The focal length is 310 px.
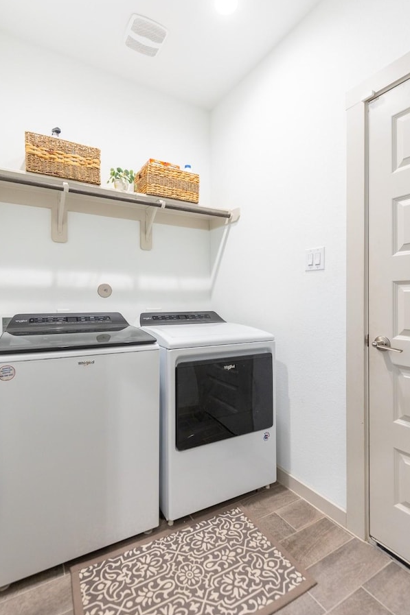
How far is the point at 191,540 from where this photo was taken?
144 centimetres

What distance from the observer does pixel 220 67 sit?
2055 mm

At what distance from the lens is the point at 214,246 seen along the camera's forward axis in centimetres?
251

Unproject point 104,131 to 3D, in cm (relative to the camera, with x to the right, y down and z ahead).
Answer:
(-70, -122, 209)

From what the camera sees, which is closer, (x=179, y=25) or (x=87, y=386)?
(x=87, y=386)

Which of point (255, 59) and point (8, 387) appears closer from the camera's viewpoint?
point (8, 387)

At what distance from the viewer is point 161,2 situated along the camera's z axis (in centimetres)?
158

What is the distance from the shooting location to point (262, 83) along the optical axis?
78.3 inches

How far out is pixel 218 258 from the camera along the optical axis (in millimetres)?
2462

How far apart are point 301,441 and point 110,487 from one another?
1.04 metres

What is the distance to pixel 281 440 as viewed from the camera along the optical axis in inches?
75.2

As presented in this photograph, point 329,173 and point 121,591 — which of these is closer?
point 121,591

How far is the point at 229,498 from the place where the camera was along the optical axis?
65.9 inches

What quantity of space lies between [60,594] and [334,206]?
2.02 meters

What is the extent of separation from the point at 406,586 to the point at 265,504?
26.0 inches

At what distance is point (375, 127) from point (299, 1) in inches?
34.7

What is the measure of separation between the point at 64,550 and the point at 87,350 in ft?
2.64

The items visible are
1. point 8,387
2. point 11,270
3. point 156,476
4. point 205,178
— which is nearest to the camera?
point 8,387

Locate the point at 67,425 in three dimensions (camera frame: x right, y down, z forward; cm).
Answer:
(-56, 48, 125)

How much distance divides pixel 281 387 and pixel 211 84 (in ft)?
7.21

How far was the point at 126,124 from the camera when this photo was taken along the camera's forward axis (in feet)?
7.14

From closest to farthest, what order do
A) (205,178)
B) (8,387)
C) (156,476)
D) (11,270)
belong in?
(8,387)
(156,476)
(11,270)
(205,178)

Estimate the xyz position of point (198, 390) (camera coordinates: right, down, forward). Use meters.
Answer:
(-0.04, 0.42, 1.57)
